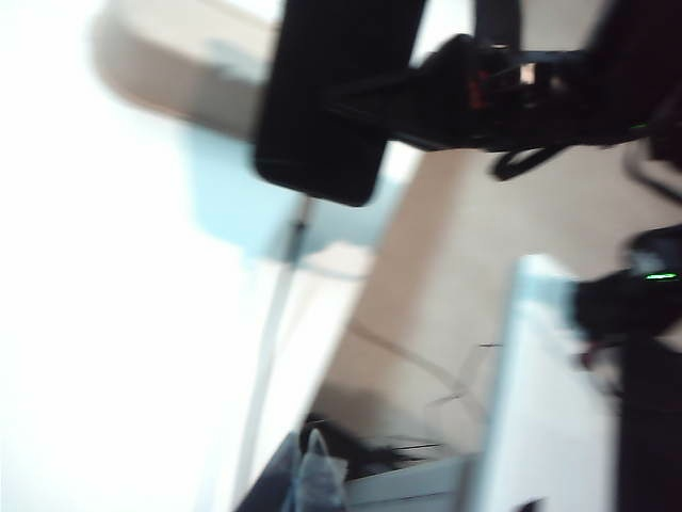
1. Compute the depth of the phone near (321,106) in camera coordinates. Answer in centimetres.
27.7
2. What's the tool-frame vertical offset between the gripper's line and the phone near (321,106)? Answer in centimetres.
up: 2.1
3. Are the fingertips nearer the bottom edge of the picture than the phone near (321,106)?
yes
